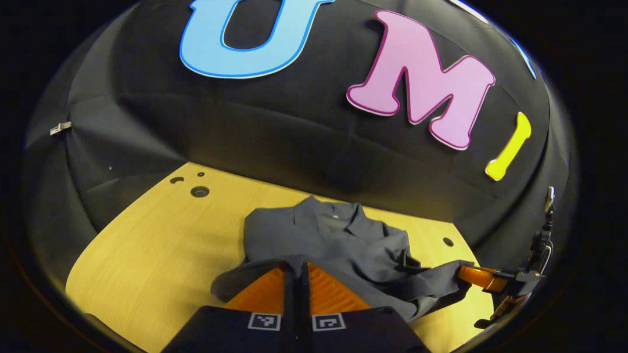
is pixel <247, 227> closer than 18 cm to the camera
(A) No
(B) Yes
A
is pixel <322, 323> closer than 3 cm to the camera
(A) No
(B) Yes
A
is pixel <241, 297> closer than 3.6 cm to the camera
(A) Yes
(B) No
B
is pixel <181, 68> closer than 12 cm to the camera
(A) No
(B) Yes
A
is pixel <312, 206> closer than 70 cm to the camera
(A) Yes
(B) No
A
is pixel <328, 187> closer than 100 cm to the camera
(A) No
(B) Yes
B
